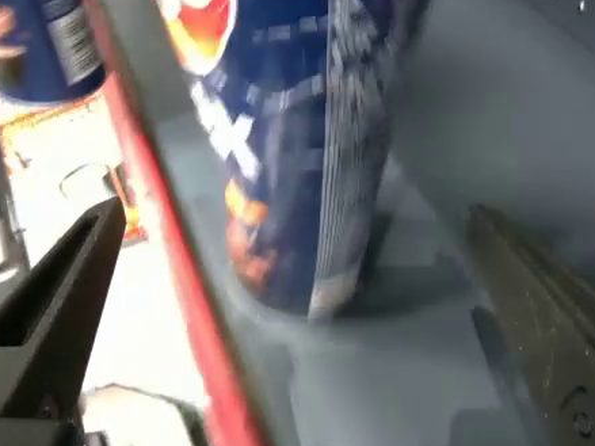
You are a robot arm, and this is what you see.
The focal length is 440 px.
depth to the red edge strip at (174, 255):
24 cm
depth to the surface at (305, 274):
16 cm
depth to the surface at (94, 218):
11 cm
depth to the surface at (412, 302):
22 cm
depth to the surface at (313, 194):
12 cm
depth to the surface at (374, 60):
9 cm
